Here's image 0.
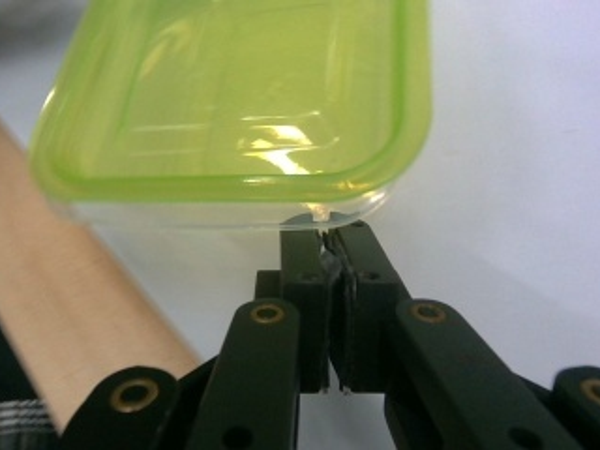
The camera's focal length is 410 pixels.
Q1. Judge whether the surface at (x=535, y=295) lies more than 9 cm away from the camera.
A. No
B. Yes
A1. B. Yes

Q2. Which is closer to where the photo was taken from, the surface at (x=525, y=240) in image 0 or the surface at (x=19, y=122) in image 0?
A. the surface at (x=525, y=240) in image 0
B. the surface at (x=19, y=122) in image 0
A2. A. the surface at (x=525, y=240) in image 0

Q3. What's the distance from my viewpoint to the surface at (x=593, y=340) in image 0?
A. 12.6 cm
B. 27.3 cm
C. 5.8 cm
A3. A. 12.6 cm

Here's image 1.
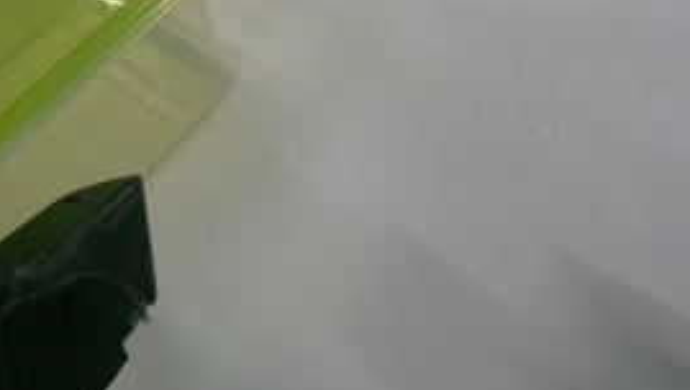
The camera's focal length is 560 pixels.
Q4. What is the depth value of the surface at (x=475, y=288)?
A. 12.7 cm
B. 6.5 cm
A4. A. 12.7 cm

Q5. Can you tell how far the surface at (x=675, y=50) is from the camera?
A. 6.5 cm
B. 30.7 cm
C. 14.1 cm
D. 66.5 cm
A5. C. 14.1 cm

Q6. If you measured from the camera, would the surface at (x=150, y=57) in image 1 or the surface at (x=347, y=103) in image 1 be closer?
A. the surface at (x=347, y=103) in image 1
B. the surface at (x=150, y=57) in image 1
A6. A. the surface at (x=347, y=103) in image 1

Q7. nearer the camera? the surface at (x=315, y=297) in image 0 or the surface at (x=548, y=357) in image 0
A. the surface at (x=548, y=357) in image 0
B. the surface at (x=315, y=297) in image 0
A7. B. the surface at (x=315, y=297) in image 0

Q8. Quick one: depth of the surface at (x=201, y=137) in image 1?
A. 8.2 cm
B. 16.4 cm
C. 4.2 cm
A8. B. 16.4 cm

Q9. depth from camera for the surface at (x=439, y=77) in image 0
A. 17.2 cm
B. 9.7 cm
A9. A. 17.2 cm

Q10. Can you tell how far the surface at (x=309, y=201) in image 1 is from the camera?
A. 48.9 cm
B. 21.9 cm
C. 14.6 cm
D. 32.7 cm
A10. C. 14.6 cm

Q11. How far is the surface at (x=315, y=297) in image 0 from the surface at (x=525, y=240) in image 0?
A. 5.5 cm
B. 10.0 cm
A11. B. 10.0 cm

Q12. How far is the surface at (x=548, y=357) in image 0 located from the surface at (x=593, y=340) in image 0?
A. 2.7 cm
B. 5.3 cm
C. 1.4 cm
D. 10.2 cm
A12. C. 1.4 cm

